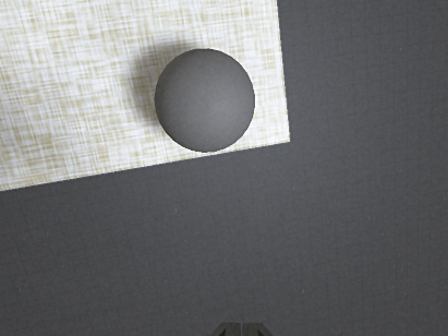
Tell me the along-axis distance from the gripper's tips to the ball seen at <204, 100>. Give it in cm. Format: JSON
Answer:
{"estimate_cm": 8.3}
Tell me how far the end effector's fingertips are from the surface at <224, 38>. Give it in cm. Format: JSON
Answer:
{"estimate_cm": 18.5}
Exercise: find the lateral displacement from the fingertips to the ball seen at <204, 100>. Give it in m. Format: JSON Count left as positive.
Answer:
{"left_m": 0.019}
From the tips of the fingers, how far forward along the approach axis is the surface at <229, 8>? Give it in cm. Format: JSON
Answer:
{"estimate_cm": 13.6}
